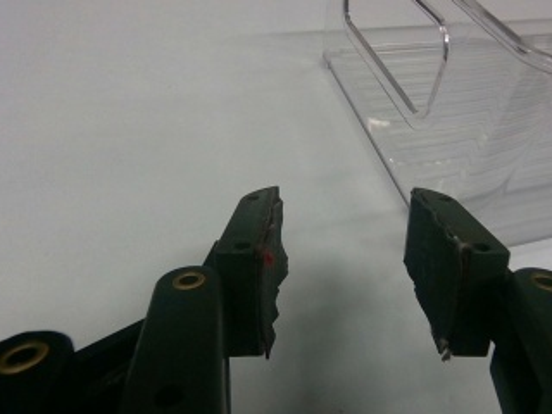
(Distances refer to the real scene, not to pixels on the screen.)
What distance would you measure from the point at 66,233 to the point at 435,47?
0.239 m

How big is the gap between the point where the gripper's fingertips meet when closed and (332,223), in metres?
0.042

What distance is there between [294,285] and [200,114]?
10.9 centimetres

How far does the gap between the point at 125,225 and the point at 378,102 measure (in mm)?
141

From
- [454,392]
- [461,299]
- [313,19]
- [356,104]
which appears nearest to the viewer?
[461,299]

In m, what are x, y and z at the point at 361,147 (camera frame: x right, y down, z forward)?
(0.042, -0.029, 0.181)

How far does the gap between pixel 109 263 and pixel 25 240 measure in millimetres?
35

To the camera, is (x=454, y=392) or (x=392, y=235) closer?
(x=454, y=392)

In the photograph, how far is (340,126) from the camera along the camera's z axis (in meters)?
0.191

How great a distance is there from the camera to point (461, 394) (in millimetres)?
109

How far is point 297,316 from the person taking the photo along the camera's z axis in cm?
12.7

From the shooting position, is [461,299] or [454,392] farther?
[454,392]

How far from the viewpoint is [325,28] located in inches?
10.06

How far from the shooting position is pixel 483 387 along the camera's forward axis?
0.110 metres

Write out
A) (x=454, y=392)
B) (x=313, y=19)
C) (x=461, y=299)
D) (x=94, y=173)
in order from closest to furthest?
(x=461, y=299)
(x=454, y=392)
(x=94, y=173)
(x=313, y=19)

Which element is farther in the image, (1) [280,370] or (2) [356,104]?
(2) [356,104]

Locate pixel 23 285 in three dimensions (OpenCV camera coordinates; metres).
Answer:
(-0.086, 0.027, 0.137)

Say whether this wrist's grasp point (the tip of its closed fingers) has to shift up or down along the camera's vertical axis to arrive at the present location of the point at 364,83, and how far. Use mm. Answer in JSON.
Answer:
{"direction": "up", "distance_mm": 72}

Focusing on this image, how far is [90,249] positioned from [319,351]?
0.302ft

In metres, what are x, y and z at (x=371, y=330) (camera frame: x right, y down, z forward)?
(0.032, 0.041, 0.123)

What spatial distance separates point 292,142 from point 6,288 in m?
0.126

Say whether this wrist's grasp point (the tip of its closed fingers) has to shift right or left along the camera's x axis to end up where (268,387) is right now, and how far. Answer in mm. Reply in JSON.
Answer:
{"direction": "left", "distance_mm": 22}

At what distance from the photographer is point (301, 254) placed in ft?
0.468

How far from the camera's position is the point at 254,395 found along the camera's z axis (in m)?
0.111

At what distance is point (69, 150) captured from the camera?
0.594 ft

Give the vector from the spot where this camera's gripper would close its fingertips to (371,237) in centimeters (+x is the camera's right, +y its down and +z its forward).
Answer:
(1.8, 1.0, 3.7)

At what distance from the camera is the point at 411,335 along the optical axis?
121mm
